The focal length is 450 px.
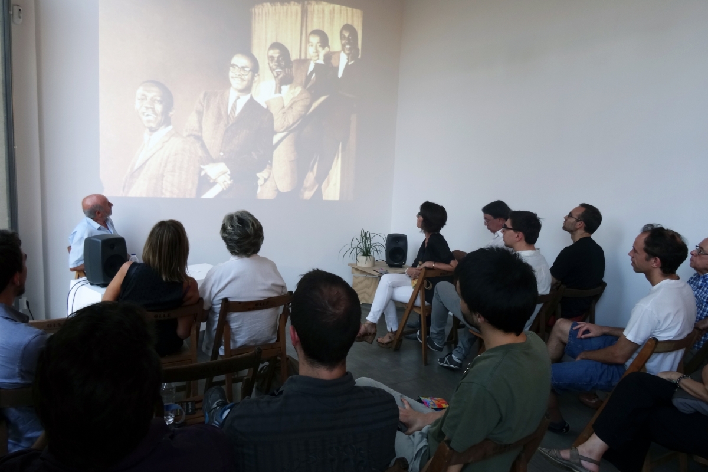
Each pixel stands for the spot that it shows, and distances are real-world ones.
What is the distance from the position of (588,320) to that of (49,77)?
4805mm

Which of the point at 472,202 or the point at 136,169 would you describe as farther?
the point at 472,202

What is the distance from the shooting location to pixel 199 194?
4.54m

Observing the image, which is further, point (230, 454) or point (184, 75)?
point (184, 75)

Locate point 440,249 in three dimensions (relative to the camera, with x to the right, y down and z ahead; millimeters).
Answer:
(728, 117, 3816)

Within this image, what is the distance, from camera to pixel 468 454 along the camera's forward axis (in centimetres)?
120

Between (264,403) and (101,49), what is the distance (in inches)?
154

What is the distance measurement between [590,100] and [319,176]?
2.91 meters

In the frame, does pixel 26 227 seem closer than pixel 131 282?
No

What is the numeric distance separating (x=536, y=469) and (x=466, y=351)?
124cm

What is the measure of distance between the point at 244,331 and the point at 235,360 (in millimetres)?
995

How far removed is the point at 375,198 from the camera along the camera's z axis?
596 centimetres

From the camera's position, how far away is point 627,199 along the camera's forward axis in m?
3.62

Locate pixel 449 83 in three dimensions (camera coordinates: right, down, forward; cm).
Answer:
(109, -174, 518)

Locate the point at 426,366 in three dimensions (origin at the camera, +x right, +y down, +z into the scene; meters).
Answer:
(0.57, 1.03, 3.60)

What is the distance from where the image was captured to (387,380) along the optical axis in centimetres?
330

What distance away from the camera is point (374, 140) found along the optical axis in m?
5.83

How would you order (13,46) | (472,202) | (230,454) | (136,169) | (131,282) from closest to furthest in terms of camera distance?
(230,454) → (131,282) → (13,46) → (136,169) → (472,202)

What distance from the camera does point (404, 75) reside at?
5855mm

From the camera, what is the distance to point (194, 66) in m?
4.36

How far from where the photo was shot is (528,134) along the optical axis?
4352 millimetres

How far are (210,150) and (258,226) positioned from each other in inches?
91.4

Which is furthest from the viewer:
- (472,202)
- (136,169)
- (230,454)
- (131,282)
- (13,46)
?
(472,202)
